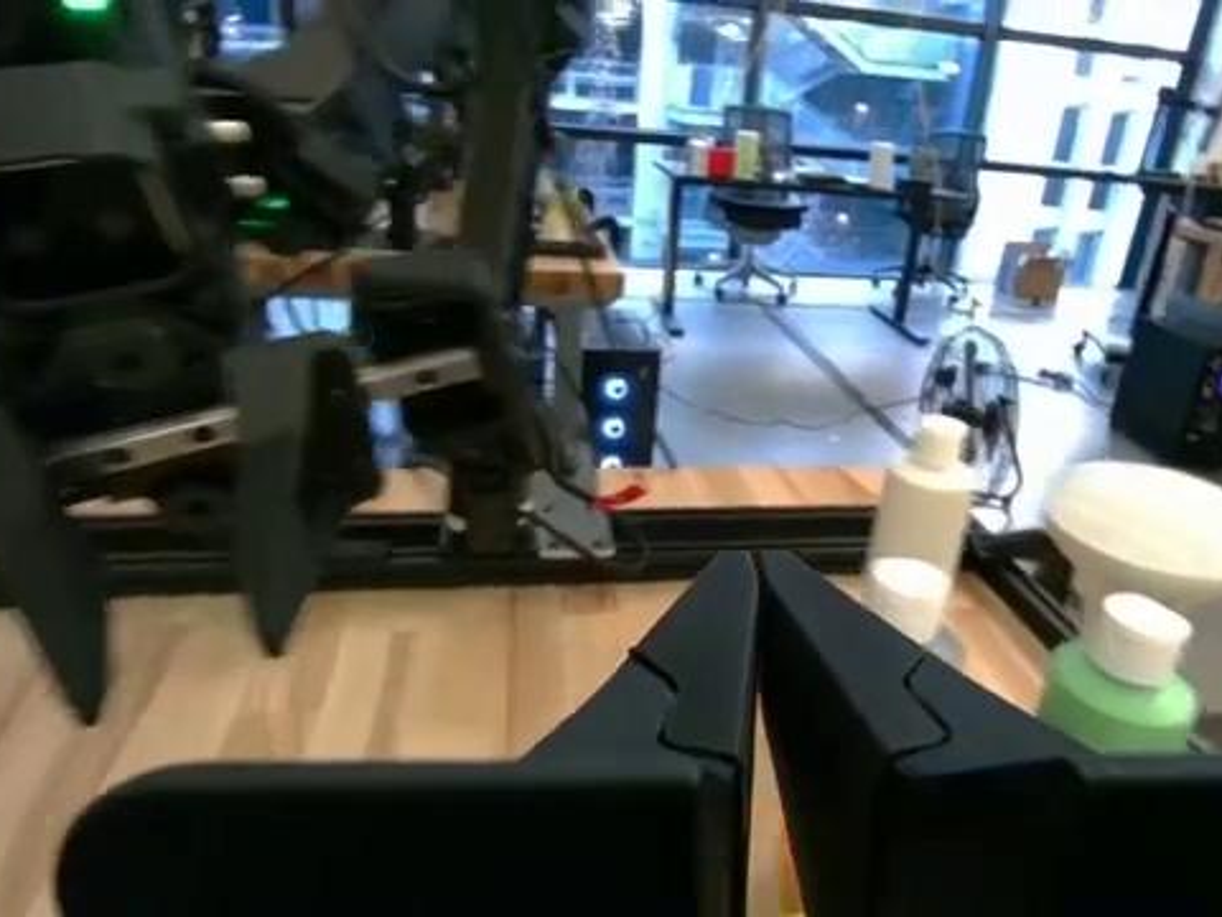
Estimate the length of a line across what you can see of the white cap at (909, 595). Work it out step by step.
Actual size ≈ 3.2 cm
Edge pixels: (863, 572), (943, 612)
Size in pixels = √((943 − 863)² + (612 − 572)²) = 89 px
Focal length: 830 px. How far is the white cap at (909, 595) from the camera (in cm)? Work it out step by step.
Depth = focal length × actual size / size in pixels = 830 × 3.2 / 89 = 29.8 cm
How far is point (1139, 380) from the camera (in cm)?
324.2
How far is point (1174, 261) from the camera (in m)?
3.676
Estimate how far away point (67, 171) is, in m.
0.183
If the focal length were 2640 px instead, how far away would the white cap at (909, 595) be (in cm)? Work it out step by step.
Depth = focal length × actual size / size in pixels = 2640 × 3.2 / 89 = 94.9 cm
